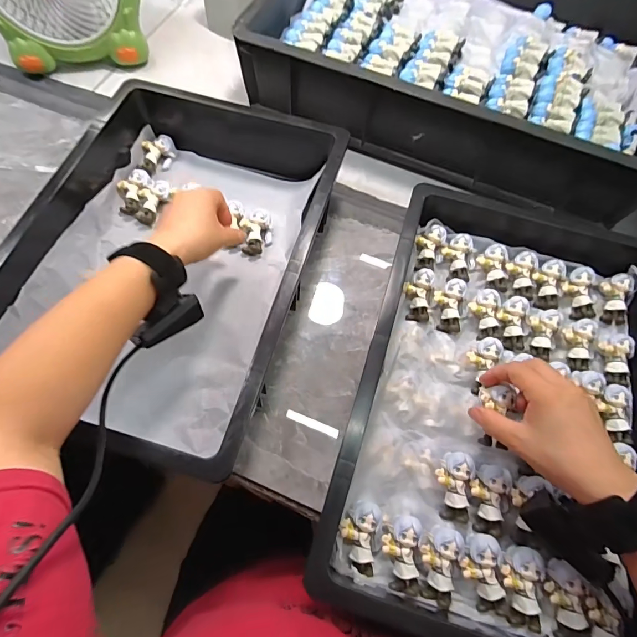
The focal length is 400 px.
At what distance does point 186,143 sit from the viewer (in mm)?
621

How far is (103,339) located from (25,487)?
113 mm

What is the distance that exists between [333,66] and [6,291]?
1.557 ft

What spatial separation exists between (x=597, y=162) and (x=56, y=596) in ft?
2.13

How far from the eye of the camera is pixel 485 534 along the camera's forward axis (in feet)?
1.17

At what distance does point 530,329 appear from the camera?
45.8 centimetres

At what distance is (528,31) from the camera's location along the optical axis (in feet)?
2.13

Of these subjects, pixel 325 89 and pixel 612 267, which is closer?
pixel 612 267

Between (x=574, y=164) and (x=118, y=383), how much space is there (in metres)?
0.60

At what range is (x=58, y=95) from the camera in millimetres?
645

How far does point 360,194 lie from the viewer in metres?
0.59

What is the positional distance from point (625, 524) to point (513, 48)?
646 mm

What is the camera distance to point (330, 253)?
1.773 ft

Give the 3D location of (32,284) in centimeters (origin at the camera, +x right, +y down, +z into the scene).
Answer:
(-31.2, -3.5, 43.9)

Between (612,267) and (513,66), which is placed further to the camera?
(513,66)

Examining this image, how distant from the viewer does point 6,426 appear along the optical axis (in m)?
0.25

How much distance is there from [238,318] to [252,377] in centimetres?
12.6

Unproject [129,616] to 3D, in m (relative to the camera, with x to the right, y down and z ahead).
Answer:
(-0.242, 0.383, 0.492)

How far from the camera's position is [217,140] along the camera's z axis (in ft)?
2.06

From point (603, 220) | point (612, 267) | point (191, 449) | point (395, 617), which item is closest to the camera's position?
point (395, 617)

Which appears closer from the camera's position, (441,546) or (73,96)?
(441,546)

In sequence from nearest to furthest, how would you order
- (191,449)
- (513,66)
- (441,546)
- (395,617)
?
(395,617) → (441,546) → (191,449) → (513,66)

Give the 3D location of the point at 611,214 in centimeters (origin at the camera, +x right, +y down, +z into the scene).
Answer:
(38.7, -13.5, 54.1)
